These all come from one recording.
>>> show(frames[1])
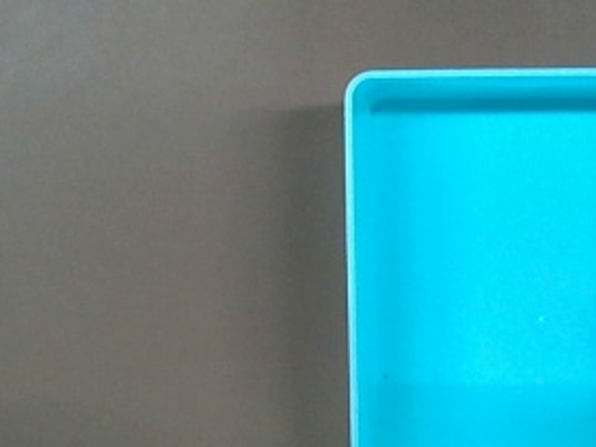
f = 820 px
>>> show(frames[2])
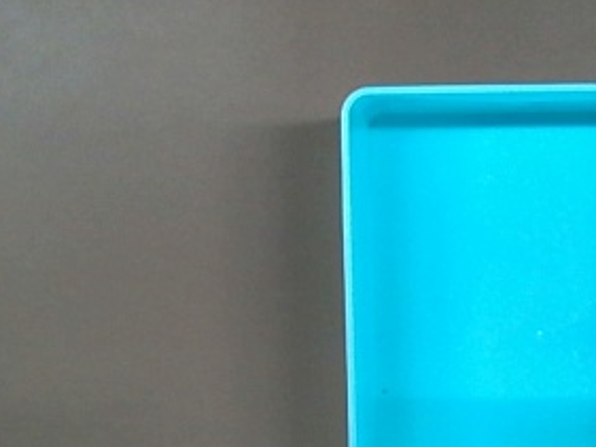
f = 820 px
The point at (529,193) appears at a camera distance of 52.4 cm.
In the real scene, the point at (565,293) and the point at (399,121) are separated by 15.7 cm, point to point.
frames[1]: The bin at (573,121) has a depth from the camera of 51.8 cm.
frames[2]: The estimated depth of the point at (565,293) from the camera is 52.7 cm.
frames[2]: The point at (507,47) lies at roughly 51.6 cm from the camera.
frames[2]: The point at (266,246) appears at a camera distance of 54.7 cm.
